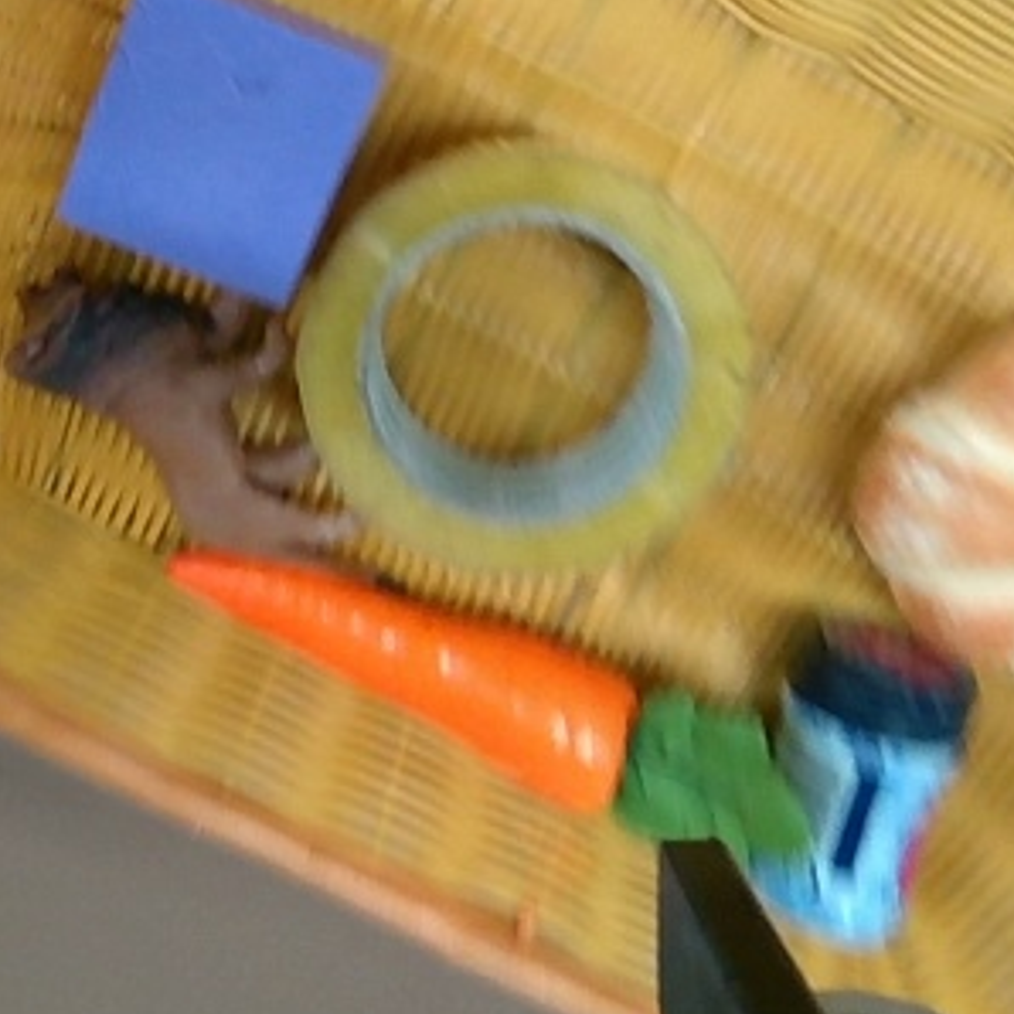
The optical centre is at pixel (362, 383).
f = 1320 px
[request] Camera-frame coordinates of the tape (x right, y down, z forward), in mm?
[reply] (54, 34, 345)
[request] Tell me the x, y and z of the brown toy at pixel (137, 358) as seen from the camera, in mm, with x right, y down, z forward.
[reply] (-60, -6, 354)
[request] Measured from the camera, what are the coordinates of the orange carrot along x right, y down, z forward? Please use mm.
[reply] (41, 87, 369)
